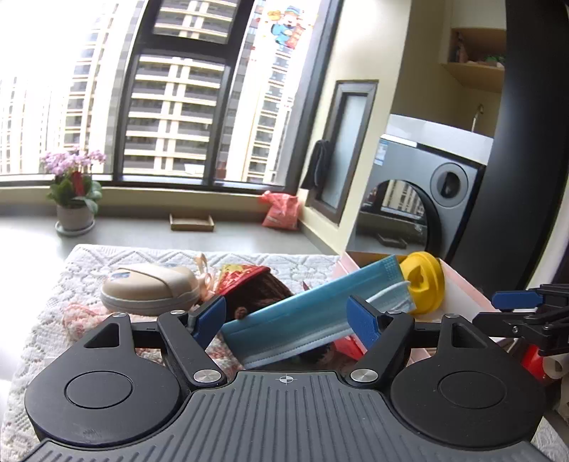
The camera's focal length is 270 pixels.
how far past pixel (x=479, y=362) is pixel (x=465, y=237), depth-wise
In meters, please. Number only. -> 0.828
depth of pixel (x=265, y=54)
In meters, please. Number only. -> 1.596
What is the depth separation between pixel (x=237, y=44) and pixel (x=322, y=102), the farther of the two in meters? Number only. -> 0.372
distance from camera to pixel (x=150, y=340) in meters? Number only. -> 0.086
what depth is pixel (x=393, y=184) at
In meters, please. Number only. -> 1.139
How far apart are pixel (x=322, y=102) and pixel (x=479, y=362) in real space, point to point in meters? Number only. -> 2.057
